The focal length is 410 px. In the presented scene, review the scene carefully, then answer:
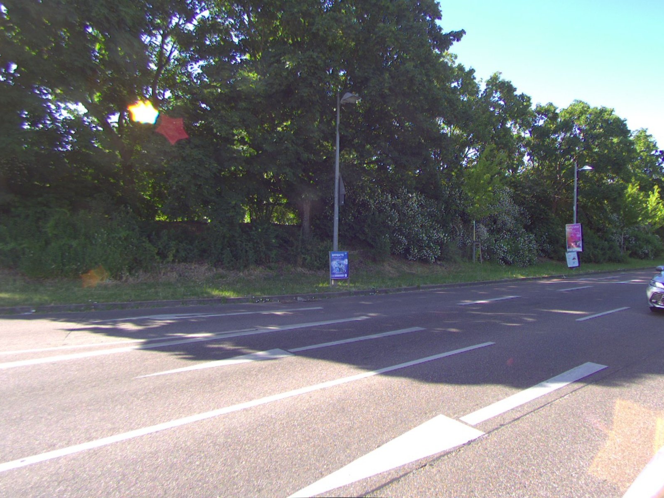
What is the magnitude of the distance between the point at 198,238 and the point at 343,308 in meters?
7.78

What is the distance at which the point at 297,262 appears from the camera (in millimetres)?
15759

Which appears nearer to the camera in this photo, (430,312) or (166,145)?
(430,312)

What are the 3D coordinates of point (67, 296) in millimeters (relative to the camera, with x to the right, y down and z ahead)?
(-6279, 1090, 10010)

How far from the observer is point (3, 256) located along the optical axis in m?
11.6

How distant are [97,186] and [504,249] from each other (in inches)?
828

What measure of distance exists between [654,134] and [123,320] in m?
59.1

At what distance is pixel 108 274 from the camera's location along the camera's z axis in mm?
12118

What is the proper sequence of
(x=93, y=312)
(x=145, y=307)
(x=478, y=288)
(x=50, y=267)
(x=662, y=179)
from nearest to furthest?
(x=93, y=312), (x=145, y=307), (x=50, y=267), (x=478, y=288), (x=662, y=179)

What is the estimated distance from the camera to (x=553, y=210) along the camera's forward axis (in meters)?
30.0

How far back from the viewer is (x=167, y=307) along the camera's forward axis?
993cm

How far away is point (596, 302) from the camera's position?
11.1 meters

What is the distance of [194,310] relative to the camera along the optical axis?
30.9 ft

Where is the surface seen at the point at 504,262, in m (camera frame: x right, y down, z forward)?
(9.82, 0.75, 23.08)

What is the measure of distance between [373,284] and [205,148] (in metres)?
6.84

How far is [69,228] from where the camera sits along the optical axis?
12.9 m

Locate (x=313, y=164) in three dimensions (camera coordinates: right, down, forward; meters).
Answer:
(-0.68, -3.07, 15.54)

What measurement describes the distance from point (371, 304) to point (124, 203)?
10.8 metres

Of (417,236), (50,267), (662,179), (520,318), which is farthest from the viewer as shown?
(662,179)

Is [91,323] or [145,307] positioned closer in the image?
[91,323]

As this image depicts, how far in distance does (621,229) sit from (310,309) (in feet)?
138

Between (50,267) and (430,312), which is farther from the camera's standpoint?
(50,267)

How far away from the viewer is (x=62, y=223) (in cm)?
1265
